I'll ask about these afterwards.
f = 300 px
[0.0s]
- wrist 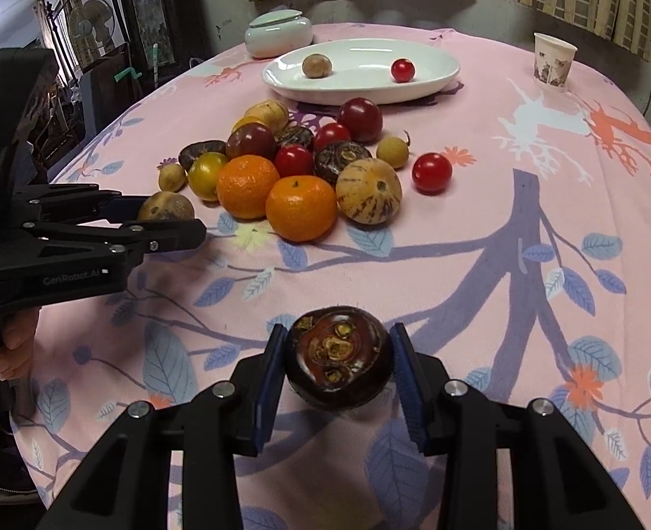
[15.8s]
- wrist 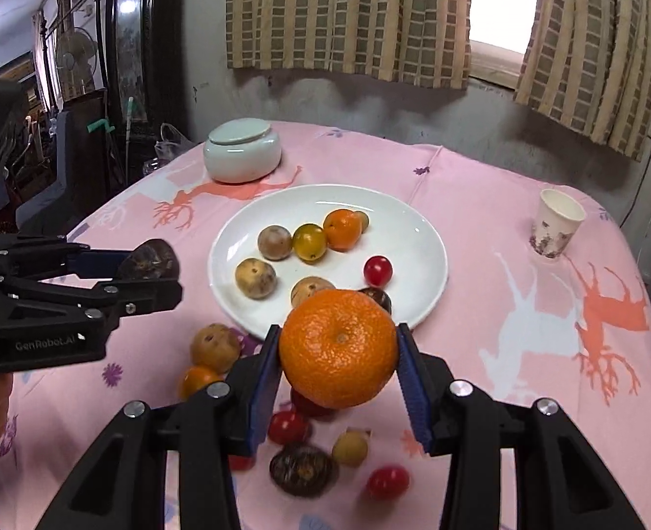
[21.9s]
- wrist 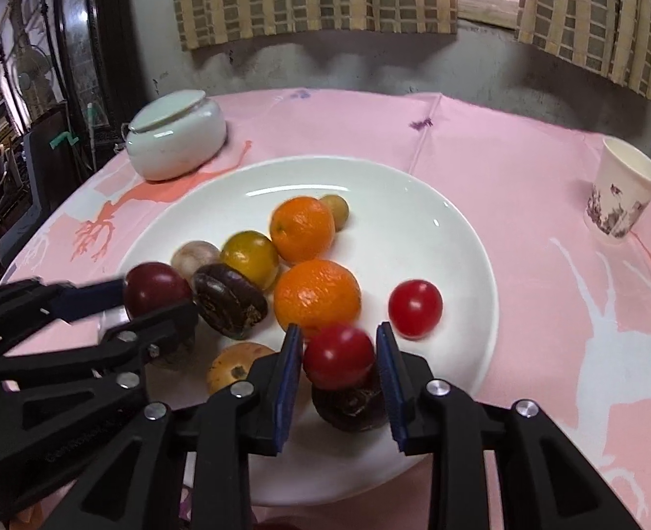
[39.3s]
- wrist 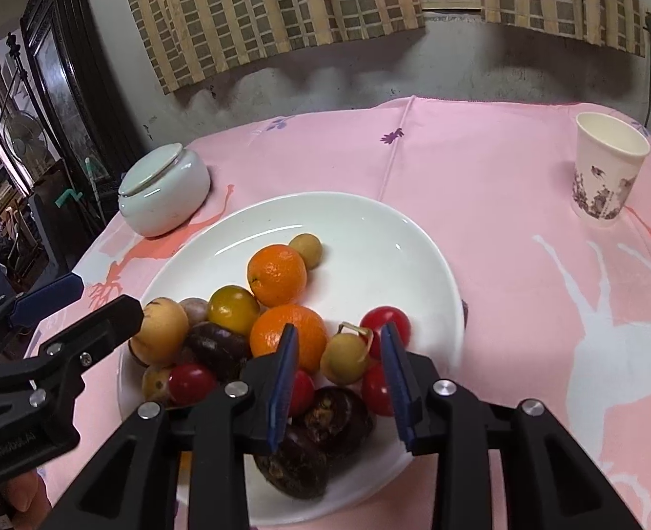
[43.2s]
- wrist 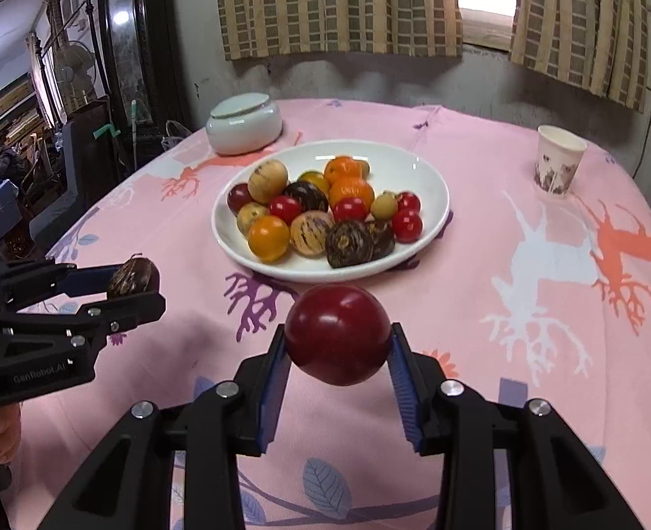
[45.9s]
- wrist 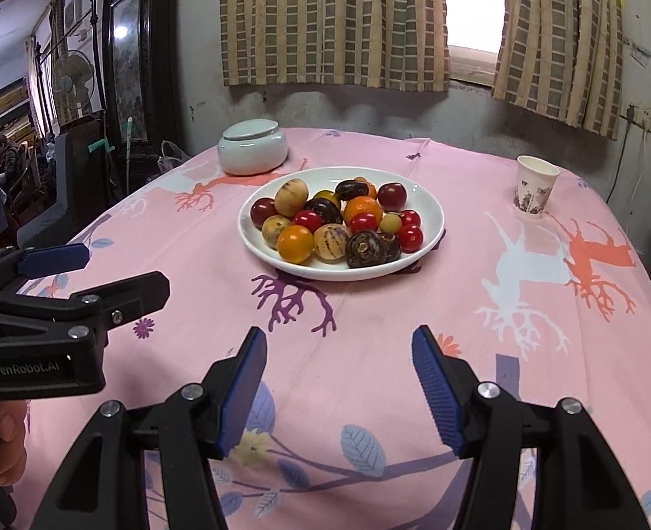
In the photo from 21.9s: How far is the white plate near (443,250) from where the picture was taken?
Around 18.8 cm

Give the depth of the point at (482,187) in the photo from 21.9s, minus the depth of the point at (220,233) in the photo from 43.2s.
-4.2 cm

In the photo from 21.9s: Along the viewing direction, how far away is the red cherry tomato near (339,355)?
Around 10.4 cm

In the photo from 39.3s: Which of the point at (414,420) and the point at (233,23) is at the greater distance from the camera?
The point at (233,23)

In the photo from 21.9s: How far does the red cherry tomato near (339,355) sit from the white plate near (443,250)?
Around 11.9 cm

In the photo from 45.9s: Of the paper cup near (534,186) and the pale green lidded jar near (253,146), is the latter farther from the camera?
Yes

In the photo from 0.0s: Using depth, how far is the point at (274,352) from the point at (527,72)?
Around 53.8 cm

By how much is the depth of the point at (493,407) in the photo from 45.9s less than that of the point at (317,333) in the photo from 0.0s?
4.3 cm

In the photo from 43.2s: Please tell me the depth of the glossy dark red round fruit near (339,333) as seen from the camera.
Around 10.1 cm

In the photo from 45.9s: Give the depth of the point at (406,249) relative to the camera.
Around 32.3 cm

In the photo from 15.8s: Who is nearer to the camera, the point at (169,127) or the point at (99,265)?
The point at (99,265)

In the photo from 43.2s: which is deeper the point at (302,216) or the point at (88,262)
The point at (88,262)

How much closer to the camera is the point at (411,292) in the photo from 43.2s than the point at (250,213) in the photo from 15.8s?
12.5 cm

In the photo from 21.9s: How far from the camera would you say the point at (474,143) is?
Around 28.9 cm

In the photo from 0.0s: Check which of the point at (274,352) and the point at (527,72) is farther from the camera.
The point at (527,72)

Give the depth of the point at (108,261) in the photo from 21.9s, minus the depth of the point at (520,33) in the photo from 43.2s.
-25.7 cm

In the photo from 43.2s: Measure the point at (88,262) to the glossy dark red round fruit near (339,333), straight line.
Around 40.3 cm

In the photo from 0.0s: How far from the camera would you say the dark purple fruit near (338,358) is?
Around 10.1 cm

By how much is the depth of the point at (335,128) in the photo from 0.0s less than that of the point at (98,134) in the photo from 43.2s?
94.6 cm

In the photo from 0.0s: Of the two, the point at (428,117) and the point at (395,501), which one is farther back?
The point at (428,117)

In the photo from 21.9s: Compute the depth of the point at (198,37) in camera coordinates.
Around 77.2 cm

